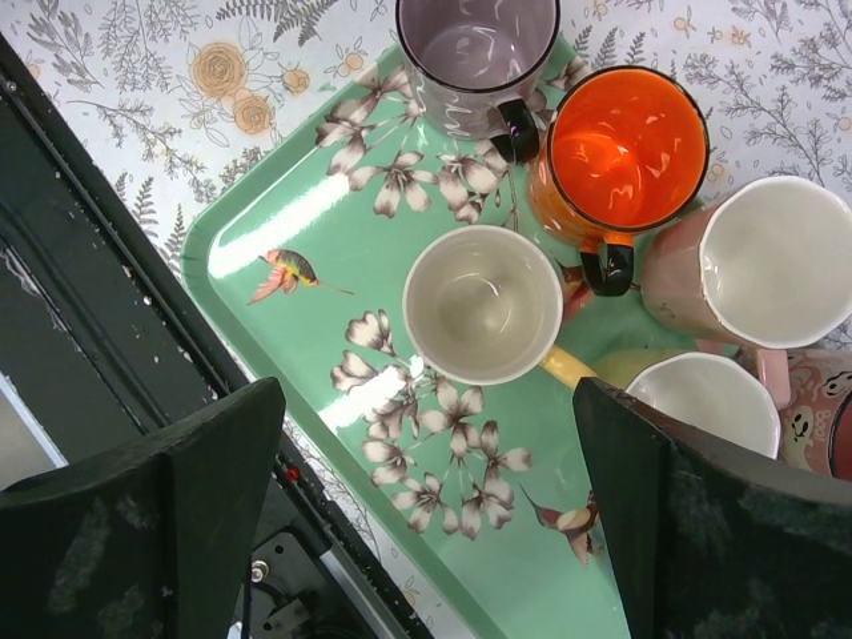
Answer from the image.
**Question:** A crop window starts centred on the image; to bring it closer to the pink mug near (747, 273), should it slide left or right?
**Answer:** right

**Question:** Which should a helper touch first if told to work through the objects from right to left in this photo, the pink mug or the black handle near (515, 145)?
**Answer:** the pink mug

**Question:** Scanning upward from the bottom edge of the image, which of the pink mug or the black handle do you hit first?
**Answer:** the pink mug

